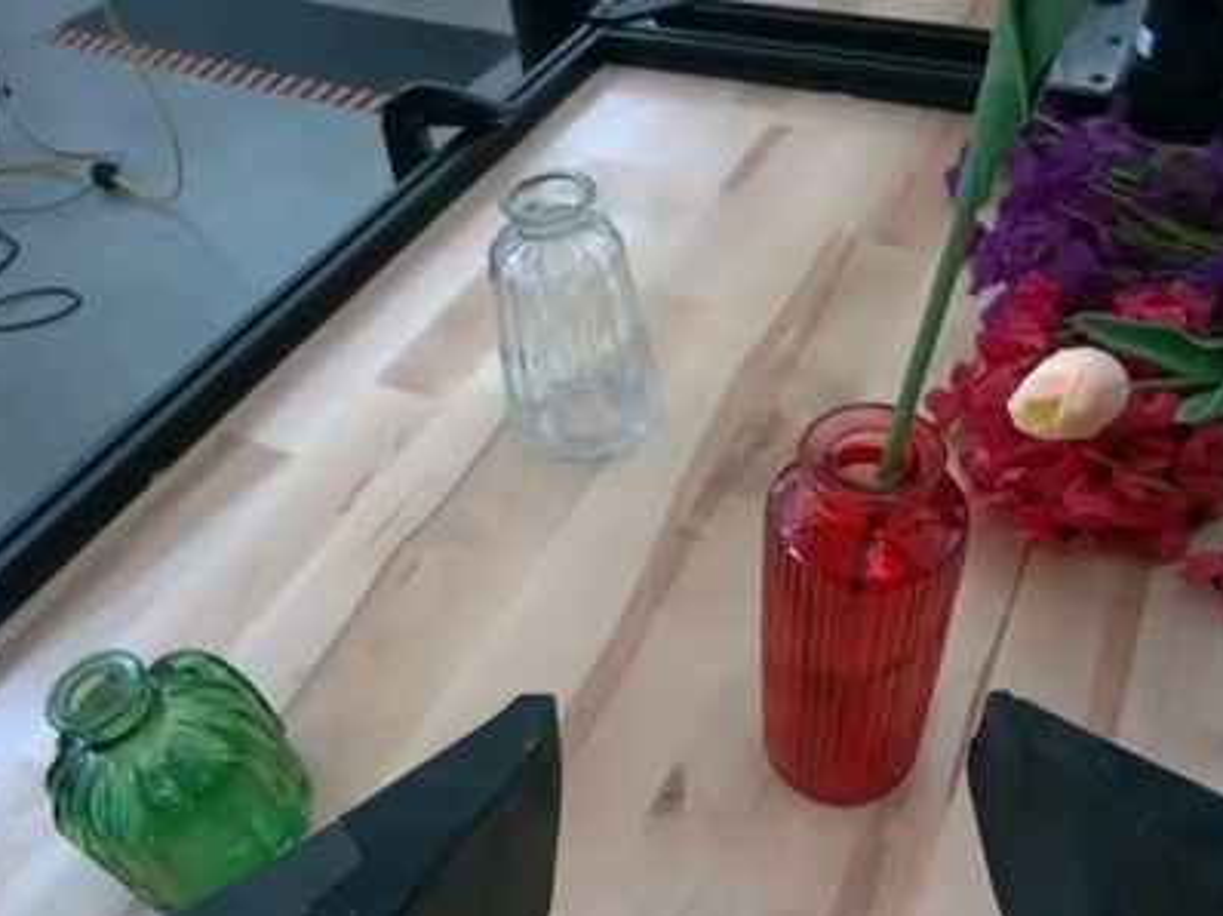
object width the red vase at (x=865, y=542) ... 1.9 inches
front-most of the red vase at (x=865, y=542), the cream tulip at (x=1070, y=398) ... the red vase
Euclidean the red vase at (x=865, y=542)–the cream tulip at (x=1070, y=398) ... 5.7 inches
